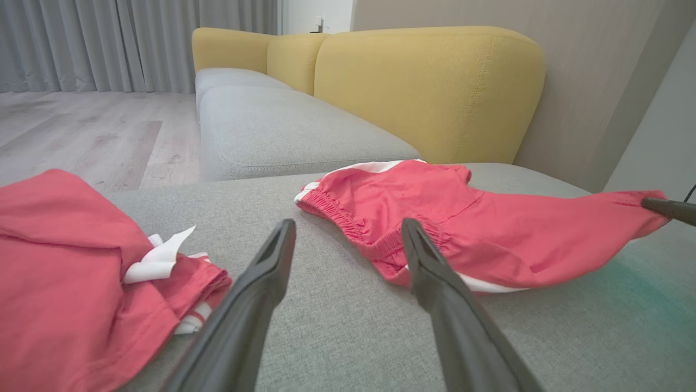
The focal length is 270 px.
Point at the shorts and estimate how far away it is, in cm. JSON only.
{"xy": [462, 223], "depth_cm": 28.1}
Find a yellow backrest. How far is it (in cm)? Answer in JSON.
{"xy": [429, 87], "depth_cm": 77.6}
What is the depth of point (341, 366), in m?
0.162
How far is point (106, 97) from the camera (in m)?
2.392
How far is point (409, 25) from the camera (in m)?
1.235
